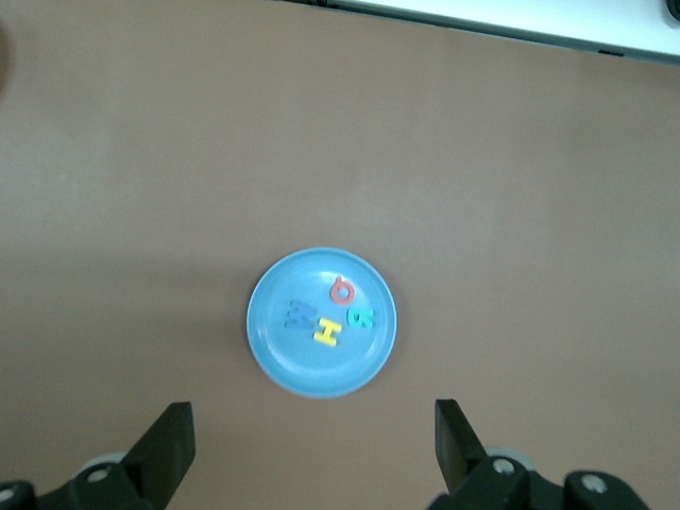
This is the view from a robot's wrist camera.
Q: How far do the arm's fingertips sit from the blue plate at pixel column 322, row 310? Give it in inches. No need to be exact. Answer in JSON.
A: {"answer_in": 16}
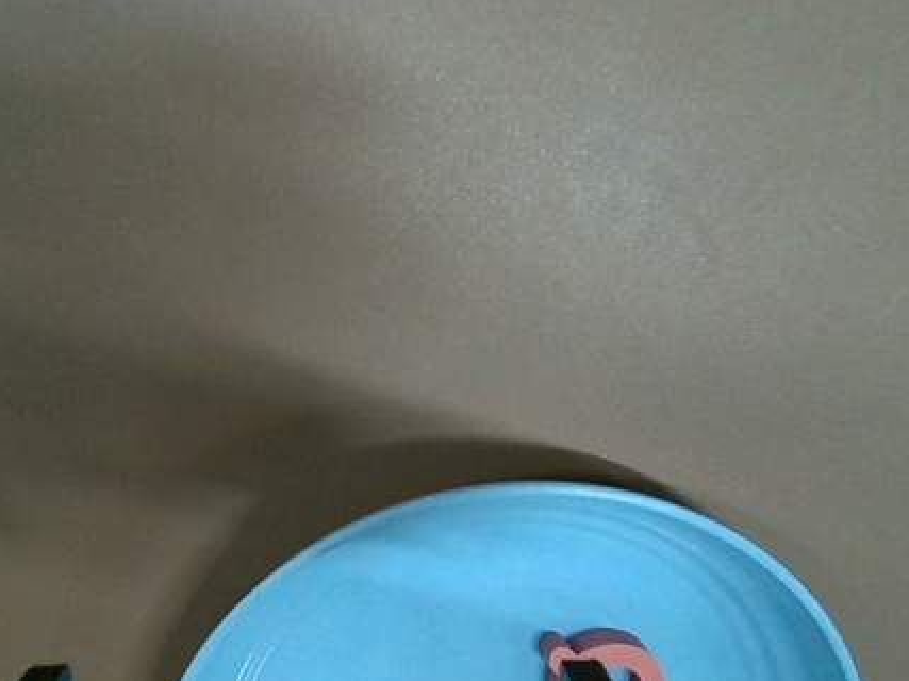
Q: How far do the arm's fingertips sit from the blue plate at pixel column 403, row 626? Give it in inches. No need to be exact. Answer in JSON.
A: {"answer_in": 3}
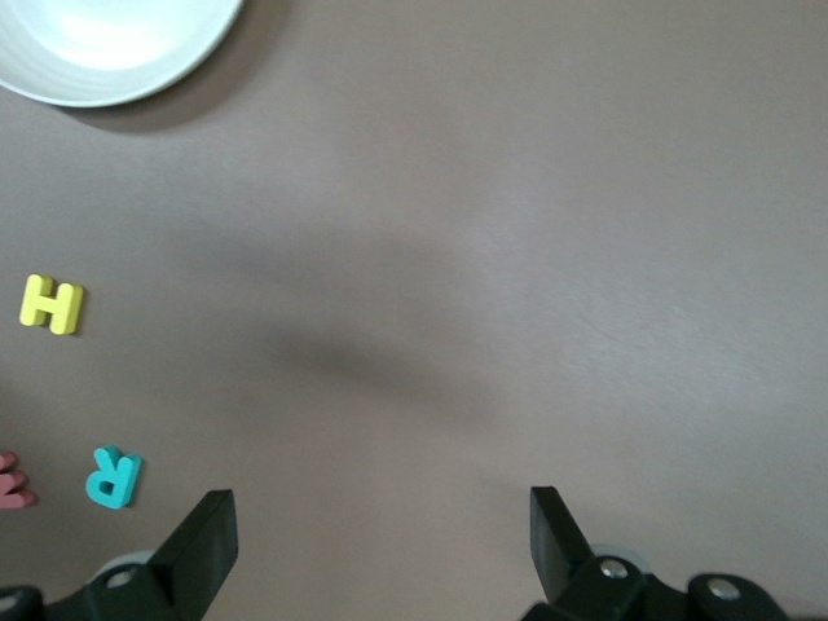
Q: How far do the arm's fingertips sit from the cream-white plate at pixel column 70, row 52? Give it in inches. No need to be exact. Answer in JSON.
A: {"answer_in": 12}
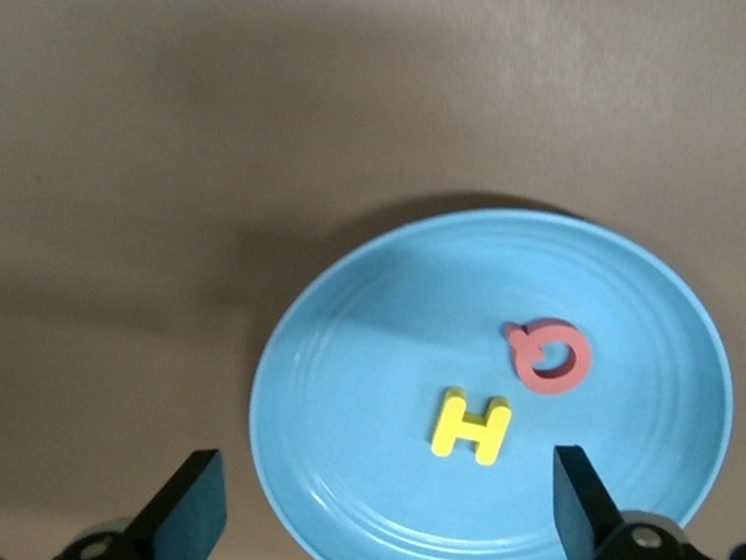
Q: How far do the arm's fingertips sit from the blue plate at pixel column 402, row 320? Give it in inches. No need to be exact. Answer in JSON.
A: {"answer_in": 3}
